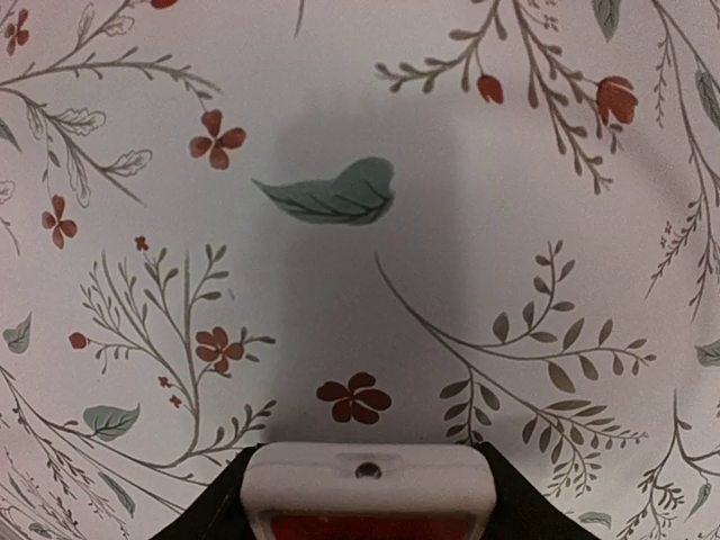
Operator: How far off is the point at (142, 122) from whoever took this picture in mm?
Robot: 74 mm
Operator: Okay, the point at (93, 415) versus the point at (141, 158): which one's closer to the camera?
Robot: the point at (141, 158)
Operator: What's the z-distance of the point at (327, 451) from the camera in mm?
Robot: 78 mm
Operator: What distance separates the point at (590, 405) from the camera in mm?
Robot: 89 mm
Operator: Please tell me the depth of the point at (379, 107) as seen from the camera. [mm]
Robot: 71 mm
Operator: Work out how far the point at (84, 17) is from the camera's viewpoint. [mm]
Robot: 66 mm
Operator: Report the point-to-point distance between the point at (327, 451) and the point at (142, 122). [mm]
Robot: 85 mm
